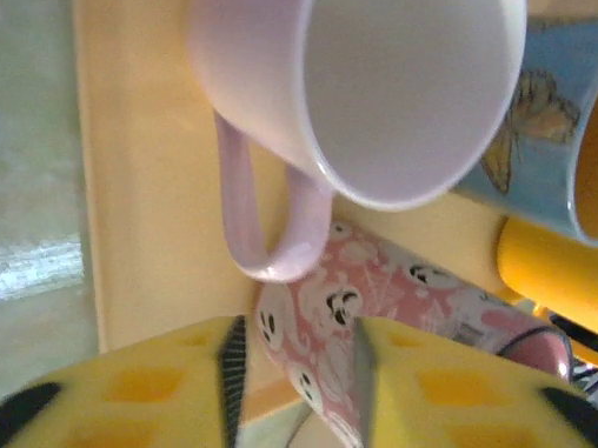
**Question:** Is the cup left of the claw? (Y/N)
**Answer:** N

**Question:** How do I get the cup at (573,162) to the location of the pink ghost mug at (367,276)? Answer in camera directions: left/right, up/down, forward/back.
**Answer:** left by 5.9cm, down by 4.8cm, forward by 4.6cm

